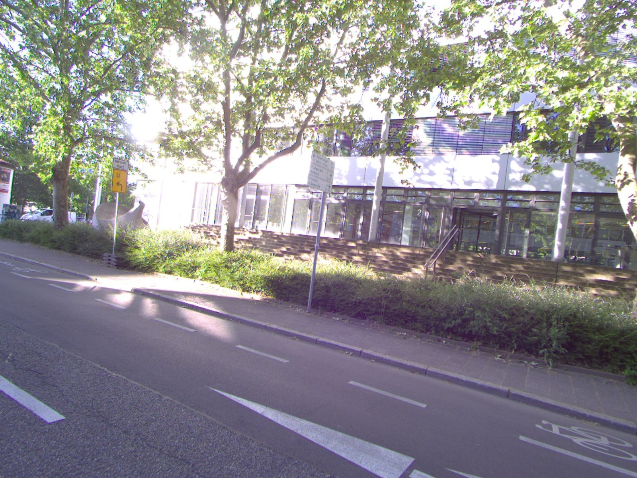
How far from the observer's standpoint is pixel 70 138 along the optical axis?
16904mm

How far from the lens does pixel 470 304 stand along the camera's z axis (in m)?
7.79

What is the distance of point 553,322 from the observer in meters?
6.99

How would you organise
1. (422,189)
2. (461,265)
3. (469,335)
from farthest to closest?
(422,189)
(461,265)
(469,335)

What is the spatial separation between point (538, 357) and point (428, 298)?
7.67ft

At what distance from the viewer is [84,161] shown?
18718mm

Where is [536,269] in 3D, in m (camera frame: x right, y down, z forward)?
(7.83, 1.07, 14.24)

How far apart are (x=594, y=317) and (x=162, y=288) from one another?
30.7 ft

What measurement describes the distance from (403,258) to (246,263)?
7.56 m

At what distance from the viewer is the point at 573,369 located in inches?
263

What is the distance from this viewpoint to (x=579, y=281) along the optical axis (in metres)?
13.3

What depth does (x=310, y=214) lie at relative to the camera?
25.2 m

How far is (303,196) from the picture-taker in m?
26.5

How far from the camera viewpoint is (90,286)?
9.61 m

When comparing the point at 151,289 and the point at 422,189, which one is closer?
the point at 151,289

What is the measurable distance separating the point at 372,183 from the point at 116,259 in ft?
47.7

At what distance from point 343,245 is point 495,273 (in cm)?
661

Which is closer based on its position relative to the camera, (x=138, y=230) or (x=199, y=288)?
(x=199, y=288)

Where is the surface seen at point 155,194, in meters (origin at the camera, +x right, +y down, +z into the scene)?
(-13.71, -3.62, 32.97)

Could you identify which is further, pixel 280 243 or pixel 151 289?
pixel 280 243

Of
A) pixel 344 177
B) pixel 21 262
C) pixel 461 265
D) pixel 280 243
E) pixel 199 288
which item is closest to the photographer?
pixel 199 288

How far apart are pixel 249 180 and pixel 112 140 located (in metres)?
10.6

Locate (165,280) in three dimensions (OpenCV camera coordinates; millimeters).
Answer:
(-4555, 1178, 11557)
